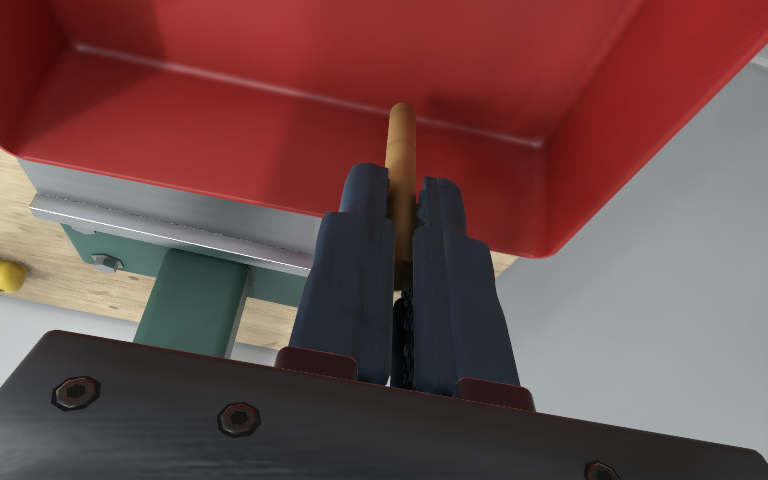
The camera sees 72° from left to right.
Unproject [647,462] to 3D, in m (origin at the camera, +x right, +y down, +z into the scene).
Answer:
(0.033, 0.028, 0.066)

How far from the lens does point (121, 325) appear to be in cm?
56.6

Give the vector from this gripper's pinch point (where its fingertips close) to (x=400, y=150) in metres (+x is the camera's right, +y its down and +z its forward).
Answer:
(0.002, -0.021, 0.015)

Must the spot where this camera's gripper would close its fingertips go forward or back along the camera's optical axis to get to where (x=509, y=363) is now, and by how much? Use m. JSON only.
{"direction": "back", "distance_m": 0.063}

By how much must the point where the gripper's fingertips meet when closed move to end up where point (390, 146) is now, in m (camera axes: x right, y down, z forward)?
(-0.001, -0.023, 0.020)

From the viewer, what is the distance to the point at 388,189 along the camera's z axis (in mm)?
150

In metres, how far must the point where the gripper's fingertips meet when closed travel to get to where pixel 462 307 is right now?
0.06

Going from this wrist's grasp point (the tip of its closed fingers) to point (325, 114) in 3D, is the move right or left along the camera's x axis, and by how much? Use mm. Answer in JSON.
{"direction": "left", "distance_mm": 28}

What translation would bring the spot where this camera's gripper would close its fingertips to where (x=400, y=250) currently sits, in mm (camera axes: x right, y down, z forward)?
(0, 10, -29)

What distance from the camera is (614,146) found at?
169 millimetres

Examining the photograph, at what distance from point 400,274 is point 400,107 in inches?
3.71

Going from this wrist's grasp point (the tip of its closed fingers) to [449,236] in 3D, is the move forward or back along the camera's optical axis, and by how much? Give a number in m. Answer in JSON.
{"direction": "back", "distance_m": 0.034}

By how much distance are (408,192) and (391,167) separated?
0.62 inches

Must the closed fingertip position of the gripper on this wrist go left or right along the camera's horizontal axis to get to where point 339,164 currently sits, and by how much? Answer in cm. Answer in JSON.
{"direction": "left", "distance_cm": 2.2}

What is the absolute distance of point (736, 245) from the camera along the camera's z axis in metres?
0.84

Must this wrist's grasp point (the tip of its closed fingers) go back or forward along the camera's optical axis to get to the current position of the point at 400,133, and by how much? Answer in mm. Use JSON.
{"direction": "forward", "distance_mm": 25}

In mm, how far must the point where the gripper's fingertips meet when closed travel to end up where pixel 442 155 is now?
79

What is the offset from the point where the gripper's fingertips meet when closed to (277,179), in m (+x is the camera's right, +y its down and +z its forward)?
(-0.045, -0.016, 0.052)

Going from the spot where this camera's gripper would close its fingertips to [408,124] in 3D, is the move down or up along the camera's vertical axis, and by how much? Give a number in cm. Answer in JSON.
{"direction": "up", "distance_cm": 3.3}
